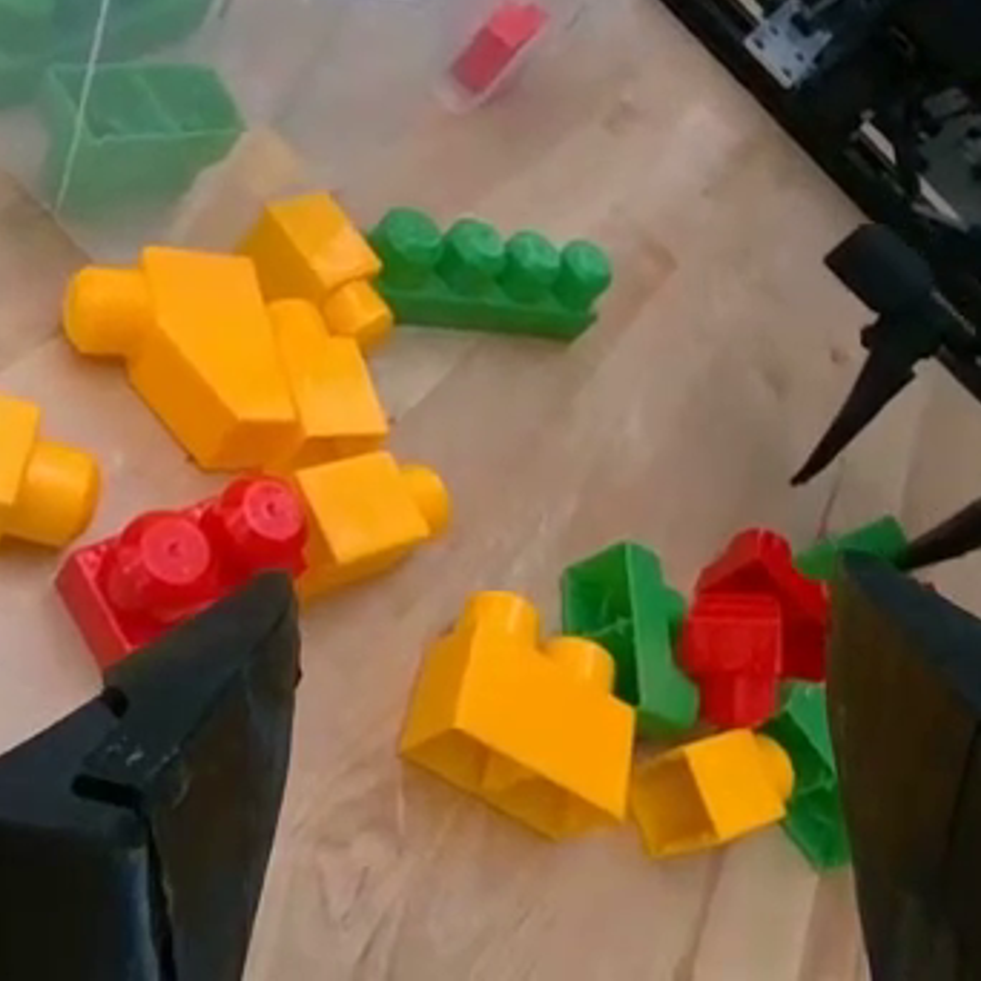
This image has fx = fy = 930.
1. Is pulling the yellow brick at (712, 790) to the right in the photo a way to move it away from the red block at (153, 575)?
yes
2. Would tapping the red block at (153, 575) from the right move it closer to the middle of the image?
no
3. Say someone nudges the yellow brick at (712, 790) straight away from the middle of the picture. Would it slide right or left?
right
